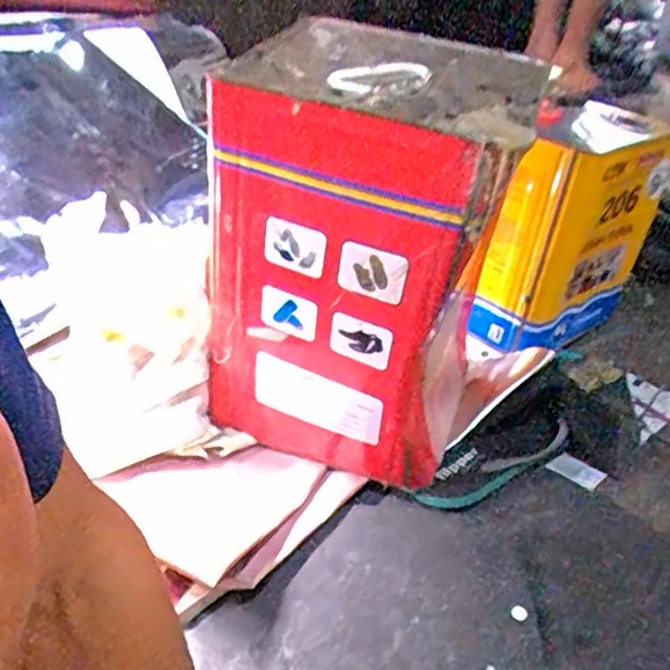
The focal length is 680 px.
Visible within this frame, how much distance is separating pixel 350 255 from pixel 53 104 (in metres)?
0.573

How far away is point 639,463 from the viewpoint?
72.1 cm

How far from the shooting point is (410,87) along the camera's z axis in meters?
0.561

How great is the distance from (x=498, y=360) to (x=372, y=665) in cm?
38.2

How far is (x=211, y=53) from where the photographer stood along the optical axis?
1.138 metres

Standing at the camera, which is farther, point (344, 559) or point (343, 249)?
point (344, 559)

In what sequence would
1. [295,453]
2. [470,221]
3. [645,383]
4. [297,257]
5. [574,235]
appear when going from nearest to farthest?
[470,221] < [297,257] < [295,453] < [645,383] < [574,235]

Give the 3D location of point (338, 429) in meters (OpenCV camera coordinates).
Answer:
(0.003, 0.086, 0.618)

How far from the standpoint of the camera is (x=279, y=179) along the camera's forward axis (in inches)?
19.52

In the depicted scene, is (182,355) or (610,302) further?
(610,302)

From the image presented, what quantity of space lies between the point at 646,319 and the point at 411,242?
46.4 centimetres

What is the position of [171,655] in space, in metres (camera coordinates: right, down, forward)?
(-0.085, 0.167, 0.354)

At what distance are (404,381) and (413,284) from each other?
3.98 inches

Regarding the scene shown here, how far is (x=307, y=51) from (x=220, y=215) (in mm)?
191

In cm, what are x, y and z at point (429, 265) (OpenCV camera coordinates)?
(6.9, -5.0, 49.3)

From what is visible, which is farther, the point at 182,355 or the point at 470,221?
the point at 182,355

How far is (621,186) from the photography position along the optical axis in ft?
2.732

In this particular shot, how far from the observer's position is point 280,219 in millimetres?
514

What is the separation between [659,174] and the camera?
79.3 centimetres

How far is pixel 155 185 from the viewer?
0.871 metres

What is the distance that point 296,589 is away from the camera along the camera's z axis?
59.1 centimetres

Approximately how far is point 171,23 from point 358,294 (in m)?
0.872

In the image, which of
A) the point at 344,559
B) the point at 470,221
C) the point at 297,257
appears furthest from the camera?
the point at 344,559
